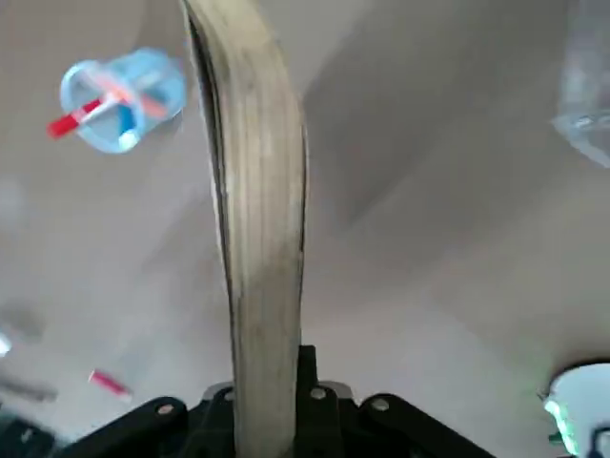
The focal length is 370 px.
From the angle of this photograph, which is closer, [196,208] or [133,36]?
[133,36]

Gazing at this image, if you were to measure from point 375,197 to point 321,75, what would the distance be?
161mm

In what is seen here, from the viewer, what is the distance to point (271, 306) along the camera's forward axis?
85 mm

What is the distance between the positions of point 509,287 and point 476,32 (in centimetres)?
33.1

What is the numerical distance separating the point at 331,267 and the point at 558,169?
313mm

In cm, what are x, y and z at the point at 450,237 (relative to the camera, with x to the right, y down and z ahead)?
(18.7, 0.8, 47.8)

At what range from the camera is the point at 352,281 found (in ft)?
1.869

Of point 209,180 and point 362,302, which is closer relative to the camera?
point 209,180

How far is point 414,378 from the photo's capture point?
26.53 inches

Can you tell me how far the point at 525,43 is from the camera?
337 millimetres

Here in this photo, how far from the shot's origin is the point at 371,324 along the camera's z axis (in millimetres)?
616

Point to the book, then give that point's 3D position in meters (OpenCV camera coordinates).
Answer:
(255, 239), at (-0.011, 0.002, 0.080)

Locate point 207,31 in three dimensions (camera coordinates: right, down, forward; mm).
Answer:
(-19, -39, 71)

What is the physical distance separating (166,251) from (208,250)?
0.281 feet

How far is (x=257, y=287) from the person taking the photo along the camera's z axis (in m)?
0.083

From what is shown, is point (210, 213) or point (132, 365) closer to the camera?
point (210, 213)

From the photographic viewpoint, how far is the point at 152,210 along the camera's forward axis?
0.588 metres

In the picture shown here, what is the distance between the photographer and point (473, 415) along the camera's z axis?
0.699m
